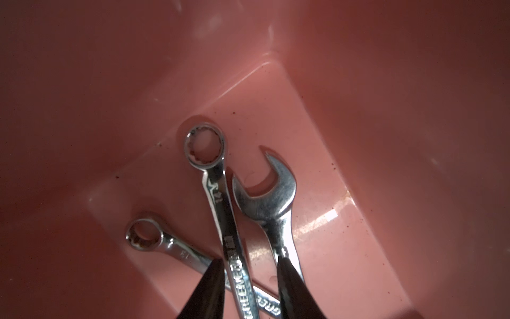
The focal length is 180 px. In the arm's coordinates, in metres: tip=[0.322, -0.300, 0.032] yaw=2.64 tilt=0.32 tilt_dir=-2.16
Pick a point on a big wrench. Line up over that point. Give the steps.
Big wrench: pixel (268, 208)
Where the gripper would land: (252, 254)
Offset right in the picture ≈ 0.009 m
Offset up in the picture ≈ 0.028 m
Picture right, in the arm's axes = (cos(yaw), sin(yaw)) = (cos(2.64), sin(2.64)) = (-0.877, 0.481)
Picture up, in the arm's axes = (-sin(yaw), cos(yaw)) = (-0.481, -0.877)
Move = offset right × picture right + offset up × picture up = 0.009 × (-0.877, 0.481) + 0.028 × (-0.481, -0.877) = (-0.021, -0.020) m
Target = tip + move = (0.322, -0.300) + (-0.021, -0.020) = (0.301, -0.320) m
Distance to move = √((-0.021)² + (-0.020)²) = 0.029 m
Lined up already (within 0.02 m)? 0.029 ≥ 0.02, so no
